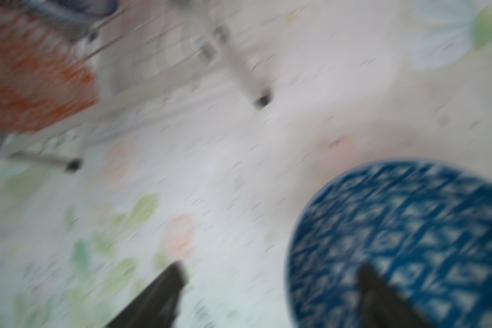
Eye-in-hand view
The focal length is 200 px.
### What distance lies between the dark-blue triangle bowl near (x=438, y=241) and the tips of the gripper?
10.7 cm

